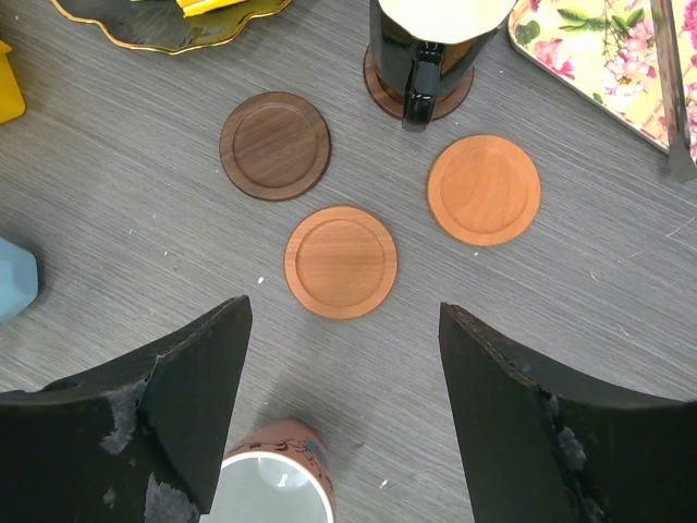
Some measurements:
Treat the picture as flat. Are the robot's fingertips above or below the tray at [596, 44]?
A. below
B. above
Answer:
A
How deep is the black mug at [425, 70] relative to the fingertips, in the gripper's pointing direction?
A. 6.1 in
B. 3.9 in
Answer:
A
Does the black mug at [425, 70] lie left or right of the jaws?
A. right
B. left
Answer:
A
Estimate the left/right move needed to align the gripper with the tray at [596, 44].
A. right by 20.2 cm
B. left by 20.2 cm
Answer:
A
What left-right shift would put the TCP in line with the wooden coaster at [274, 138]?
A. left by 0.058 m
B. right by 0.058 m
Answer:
A
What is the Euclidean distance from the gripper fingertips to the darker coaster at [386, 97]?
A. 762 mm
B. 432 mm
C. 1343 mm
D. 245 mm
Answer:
D
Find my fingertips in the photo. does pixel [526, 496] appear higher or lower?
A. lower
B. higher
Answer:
A
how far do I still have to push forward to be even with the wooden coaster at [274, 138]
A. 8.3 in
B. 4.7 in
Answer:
A
